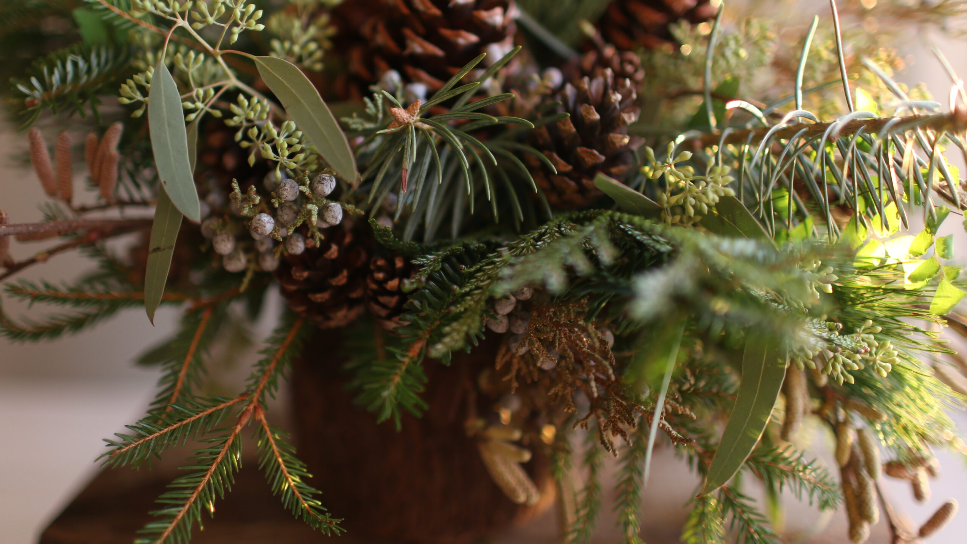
the eucalyptus leaf at x=171, y=142 longest dimension: 0.051 m
the dried seed pod at x=794, y=402 est. width: 0.007 m
the rustic wooden vase real width: 0.111 m
greater longest dimension the green leaf at x=164, y=239 vs the dried seed pod at x=794, y=402: The green leaf
camera range to the pine cone at x=439, y=19: 0.302 m
